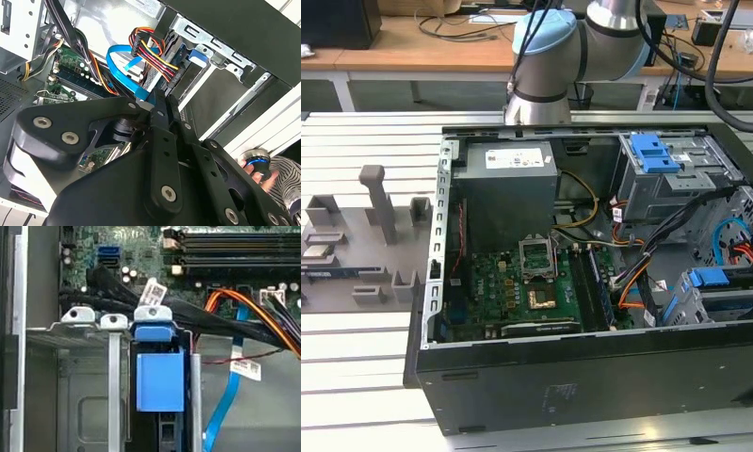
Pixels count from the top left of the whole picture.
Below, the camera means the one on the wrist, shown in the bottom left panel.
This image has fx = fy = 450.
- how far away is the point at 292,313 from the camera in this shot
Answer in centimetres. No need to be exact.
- It's about 34 centimetres away.
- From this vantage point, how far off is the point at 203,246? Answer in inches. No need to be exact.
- Maybe 14 inches.
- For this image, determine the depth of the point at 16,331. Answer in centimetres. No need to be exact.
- It's about 20 centimetres away.
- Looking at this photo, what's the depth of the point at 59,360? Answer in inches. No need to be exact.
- Estimated at 14 inches.
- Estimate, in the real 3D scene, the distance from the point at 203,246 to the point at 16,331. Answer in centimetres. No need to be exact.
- I get 19 centimetres.
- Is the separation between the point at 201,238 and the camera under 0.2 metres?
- no
